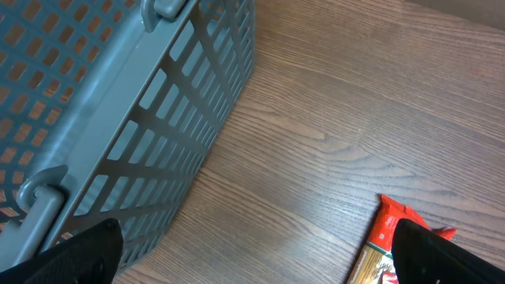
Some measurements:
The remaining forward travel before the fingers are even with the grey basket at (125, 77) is 48mm.
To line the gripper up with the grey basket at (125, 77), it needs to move 59mm left.
